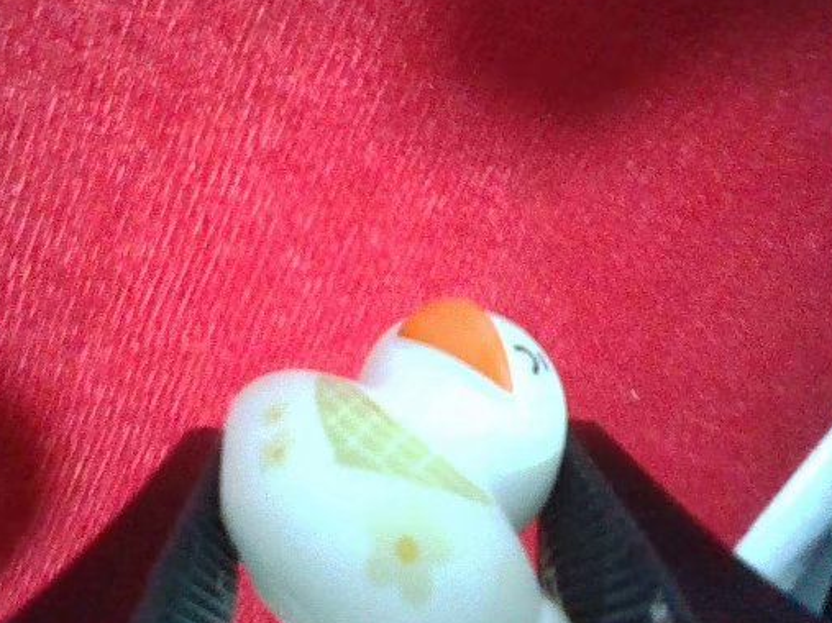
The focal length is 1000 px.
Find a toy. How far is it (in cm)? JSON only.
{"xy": [379, 494], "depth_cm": 9.2}
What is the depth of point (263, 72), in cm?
19.0
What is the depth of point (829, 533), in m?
0.245
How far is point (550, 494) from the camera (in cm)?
11.4
